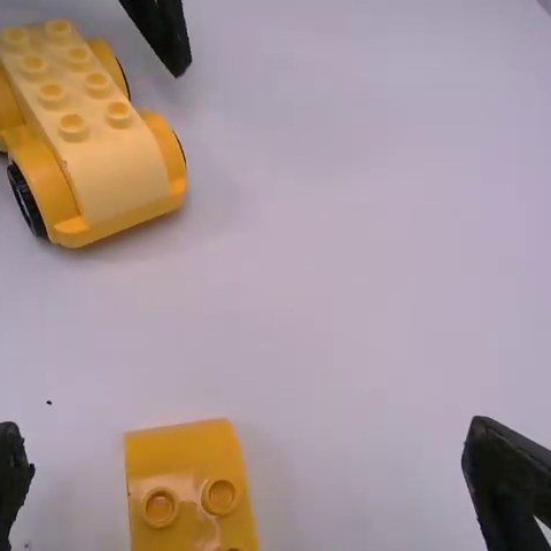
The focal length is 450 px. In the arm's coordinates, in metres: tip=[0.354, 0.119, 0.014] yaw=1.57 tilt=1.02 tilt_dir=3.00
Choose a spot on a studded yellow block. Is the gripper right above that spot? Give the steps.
Studded yellow block: at (186, 481)
Going straight down, the gripper lands at: (221, 469)
Offset right in the picture ≈ -0.010 m
Offset up in the picture ≈ -0.003 m
Picture right, in the arm's axes = (cos(yaw), sin(yaw)) = (cos(1.57), sin(1.57)) = (0.001, 1.000)
Picture up, in the arm's axes = (-sin(yaw), cos(yaw)) = (-1.000, 0.001)
Move = offset right × picture right + offset up × picture up = -0.010 × (0.001, 1.000) + (-0.003) × (-1.000, 0.001) = (0.003, -0.010) m
Target = tip + move = (0.354, 0.119) + (0.003, -0.010) = (0.357, 0.109) m
Length of the move = √(0.003² + (-0.010)²) = 0.010 m
Lined up (within 0.02 m)? 0.010 < 0.02, so yes
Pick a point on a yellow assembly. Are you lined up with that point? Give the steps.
Yellow assembly: at (96, 167)
Going straight down, the gripper lands at: (221, 469)
Offset right in the picture ≈ -0.046 m
Offset up in the picture ≈ 0.090 m
Picture right, in the arm's axes = (cos(yaw), sin(yaw)) = (cos(1.57), sin(1.57)) = (0.001, 1.000)
Picture up, in the arm's axes = (-sin(yaw), cos(yaw)) = (-1.000, 0.001)
Move = offset right × picture right + offset up × picture up = -0.046 × (0.001, 1.000) + 0.090 × (-1.000, 0.001) = (-0.090, -0.046) m
Target = tip + move = (0.354, 0.119) + (-0.090, -0.046) = (0.264, 0.073) m
Length of the move = √((-0.090)² + (-0.046)²) = 0.101 m
Lined up (within 0.02 m)? 0.101 ≥ 0.02, so no
